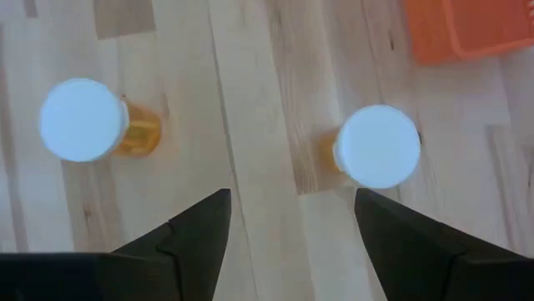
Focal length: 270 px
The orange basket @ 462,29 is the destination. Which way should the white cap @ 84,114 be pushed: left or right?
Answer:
right
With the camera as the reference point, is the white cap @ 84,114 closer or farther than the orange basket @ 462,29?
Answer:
closer
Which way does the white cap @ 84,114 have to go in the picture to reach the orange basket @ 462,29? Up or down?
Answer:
up
